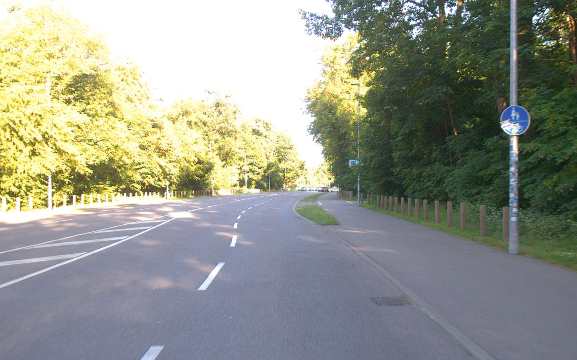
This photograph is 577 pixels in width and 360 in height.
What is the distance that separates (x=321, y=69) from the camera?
224ft

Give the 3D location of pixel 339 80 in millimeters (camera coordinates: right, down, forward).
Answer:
(5977, -11111, 64419)

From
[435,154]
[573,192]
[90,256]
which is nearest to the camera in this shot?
[90,256]

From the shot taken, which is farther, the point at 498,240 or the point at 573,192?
the point at 573,192

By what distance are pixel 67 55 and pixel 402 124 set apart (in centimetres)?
2423

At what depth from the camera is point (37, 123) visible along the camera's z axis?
35658mm

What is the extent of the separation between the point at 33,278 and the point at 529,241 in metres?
10.6

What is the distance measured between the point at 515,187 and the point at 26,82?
30.6 m

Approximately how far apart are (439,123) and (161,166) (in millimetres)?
40583

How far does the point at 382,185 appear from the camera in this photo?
38.5m

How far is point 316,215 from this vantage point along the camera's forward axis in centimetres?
2543

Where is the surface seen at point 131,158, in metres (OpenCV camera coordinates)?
(-14.30, -1.82, 50.56)

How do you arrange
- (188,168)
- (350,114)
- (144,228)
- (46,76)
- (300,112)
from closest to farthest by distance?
(144,228)
(46,76)
(350,114)
(300,112)
(188,168)

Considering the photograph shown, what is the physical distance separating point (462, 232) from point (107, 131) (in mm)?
35010

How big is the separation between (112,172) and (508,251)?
159 ft

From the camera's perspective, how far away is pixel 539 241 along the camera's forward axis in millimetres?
12485

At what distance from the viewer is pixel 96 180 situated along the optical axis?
157ft

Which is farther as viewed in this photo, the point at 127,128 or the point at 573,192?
the point at 127,128

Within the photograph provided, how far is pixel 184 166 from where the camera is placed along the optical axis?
6933 cm

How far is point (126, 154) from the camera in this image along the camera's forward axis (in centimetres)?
5046

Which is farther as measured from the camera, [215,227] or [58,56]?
[58,56]

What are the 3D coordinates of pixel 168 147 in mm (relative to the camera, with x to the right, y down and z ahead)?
(-13831, -3570, 64170)

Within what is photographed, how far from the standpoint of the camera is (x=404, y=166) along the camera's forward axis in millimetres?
30679
